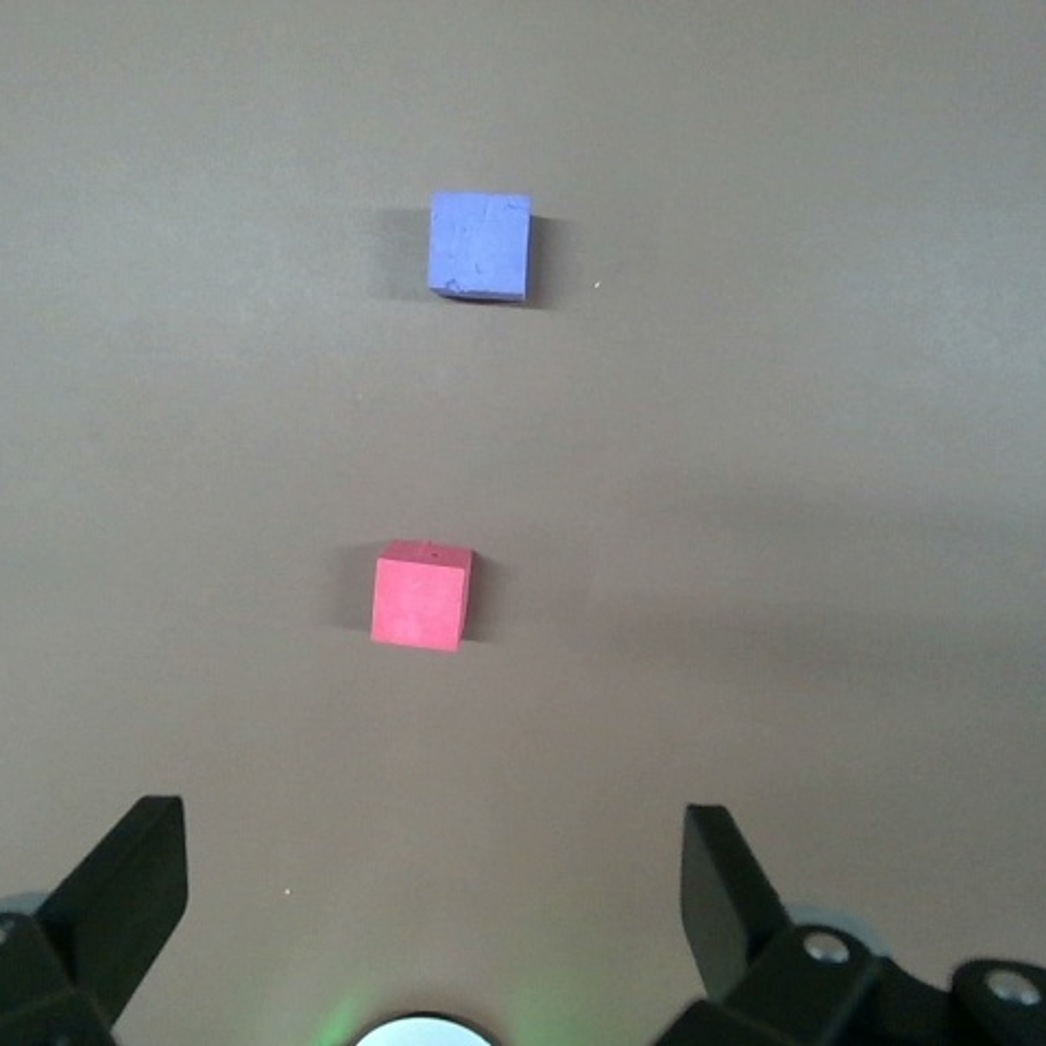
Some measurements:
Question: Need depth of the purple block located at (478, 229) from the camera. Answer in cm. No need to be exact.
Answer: 52 cm

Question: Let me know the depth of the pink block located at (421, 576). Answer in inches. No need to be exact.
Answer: 22 in

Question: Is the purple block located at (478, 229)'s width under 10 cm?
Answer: yes

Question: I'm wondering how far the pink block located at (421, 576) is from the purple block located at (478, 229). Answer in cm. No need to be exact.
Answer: 22 cm

